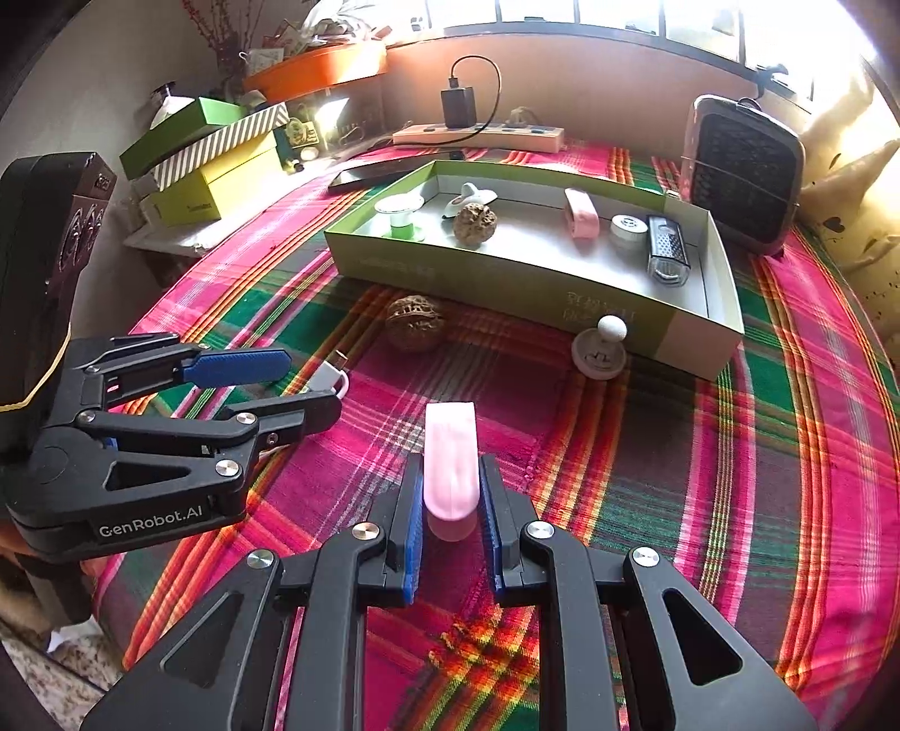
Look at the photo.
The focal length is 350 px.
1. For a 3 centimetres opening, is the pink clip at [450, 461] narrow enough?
yep
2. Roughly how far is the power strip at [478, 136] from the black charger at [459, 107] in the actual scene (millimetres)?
61 millimetres
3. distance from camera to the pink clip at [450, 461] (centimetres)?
11.0 centimetres
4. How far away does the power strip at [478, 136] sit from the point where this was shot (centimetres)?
40.2 centimetres
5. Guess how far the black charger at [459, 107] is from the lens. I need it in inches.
15.4 inches
